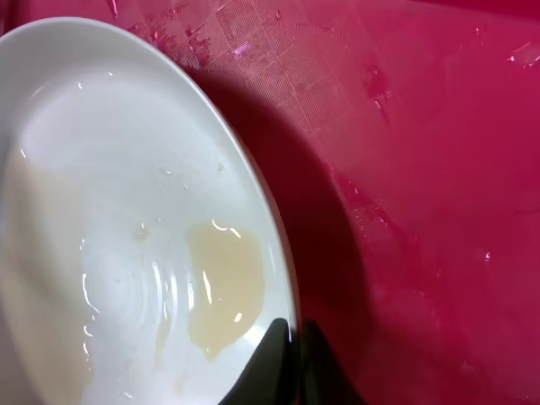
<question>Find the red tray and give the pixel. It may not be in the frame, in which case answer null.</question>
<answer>(479, 169)</answer>
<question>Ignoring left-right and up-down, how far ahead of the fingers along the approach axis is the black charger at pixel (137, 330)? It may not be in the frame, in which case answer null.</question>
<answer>null</answer>
